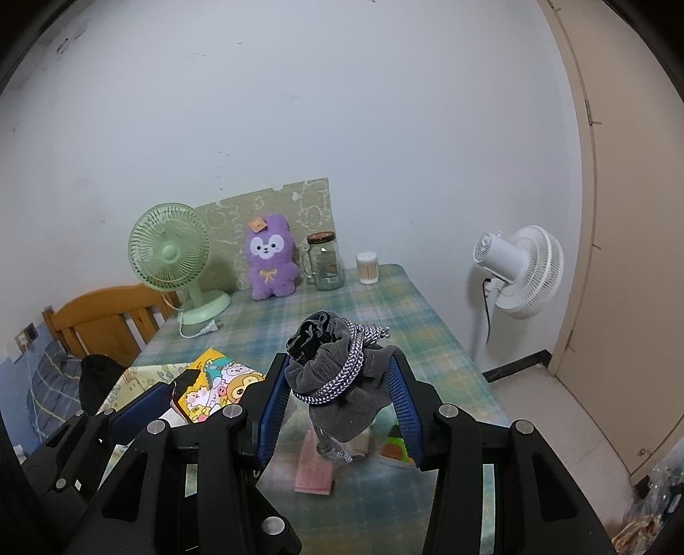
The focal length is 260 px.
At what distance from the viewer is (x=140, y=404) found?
0.11 m

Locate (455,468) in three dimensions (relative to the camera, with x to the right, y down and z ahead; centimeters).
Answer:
(2.9, 4.4, 5.2)

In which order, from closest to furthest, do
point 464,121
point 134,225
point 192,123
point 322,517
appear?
1. point 322,517
2. point 134,225
3. point 192,123
4. point 464,121

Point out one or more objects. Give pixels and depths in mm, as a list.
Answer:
- gray pouch (338, 376): 99 mm

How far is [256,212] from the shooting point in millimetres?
693

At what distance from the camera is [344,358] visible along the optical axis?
0.333 feet

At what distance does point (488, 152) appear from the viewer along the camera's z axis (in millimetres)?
655

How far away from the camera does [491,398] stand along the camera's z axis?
0.30 m

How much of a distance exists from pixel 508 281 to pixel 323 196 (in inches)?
23.07

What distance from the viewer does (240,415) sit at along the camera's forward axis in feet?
0.24

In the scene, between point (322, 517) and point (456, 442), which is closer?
point (456, 442)

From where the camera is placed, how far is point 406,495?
209mm

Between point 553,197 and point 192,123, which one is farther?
point 553,197

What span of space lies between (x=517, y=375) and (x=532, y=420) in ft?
0.98

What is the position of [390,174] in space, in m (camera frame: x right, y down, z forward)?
(0.142, -0.338, 0.680)

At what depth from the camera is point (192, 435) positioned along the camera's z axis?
0.07m

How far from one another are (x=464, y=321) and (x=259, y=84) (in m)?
1.05

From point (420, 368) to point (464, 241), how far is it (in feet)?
1.87
